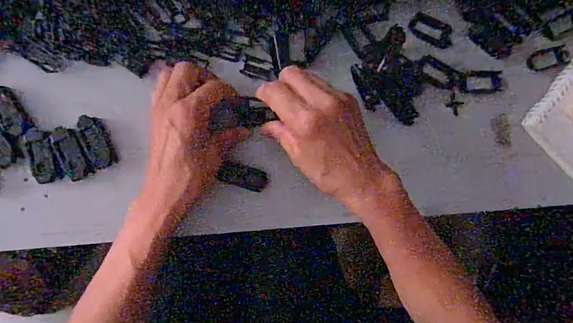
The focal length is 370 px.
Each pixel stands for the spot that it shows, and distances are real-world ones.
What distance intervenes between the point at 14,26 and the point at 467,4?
17.69 inches

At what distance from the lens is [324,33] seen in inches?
15.04

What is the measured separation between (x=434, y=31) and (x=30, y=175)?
16.89 inches

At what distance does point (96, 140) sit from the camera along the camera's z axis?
35.2cm

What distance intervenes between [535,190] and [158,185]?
0.41 metres

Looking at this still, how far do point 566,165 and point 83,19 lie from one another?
526 mm

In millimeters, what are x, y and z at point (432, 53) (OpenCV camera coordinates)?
(157, -116, 408)

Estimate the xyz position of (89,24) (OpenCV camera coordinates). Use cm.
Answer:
(-18.4, -12.7, 35.3)

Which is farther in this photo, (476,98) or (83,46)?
(476,98)

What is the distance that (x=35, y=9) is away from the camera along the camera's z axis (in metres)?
0.34

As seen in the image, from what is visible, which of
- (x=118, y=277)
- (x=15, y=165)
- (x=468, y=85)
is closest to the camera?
(x=118, y=277)

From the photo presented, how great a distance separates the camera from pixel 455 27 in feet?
1.35

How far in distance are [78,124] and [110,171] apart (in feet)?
0.17

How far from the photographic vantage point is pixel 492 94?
415 millimetres

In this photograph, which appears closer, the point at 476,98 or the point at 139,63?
the point at 139,63

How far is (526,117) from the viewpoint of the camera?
42.0 centimetres

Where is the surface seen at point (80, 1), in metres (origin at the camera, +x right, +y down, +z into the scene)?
(-0.188, -0.145, 0.347)

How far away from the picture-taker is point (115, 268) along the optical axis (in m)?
0.31

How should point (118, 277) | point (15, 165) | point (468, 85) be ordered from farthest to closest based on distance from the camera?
1. point (468, 85)
2. point (15, 165)
3. point (118, 277)

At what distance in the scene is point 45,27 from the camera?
1.137ft

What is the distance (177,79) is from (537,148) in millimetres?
392

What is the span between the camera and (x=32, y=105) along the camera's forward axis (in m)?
0.34

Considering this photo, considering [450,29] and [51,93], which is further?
[450,29]
